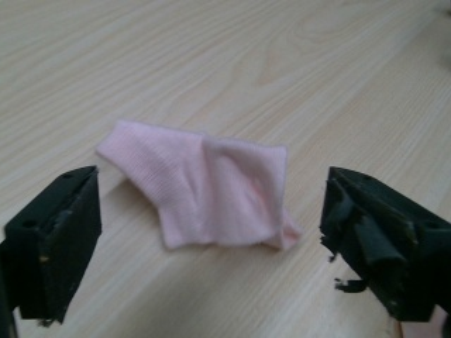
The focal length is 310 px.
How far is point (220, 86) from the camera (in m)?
0.217
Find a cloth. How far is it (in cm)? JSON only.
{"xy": [209, 179], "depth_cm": 14.4}
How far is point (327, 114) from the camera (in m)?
0.213
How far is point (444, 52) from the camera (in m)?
0.269
